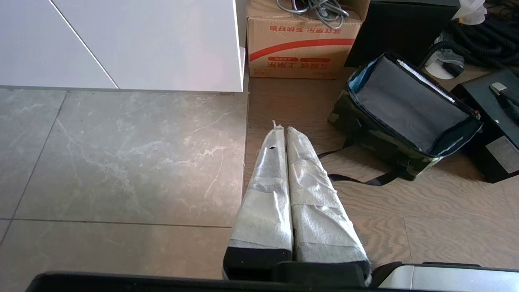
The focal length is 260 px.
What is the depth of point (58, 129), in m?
0.817
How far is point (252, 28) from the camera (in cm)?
71.8
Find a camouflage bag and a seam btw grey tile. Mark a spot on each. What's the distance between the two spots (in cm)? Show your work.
Camouflage bag: at (400, 117), depth ≈ 83.1 cm
Seam btw grey tile: at (141, 162), depth ≈ 76.6 cm
Offset in the image plane ≈ 80.9 cm
Depth offset = 83.1 − 76.6 = 6.5 cm
Distance = √(offset in the image plane² + depth offset²) = √(80.9² + 6.5²) = 81.2 cm
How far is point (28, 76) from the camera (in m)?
0.706
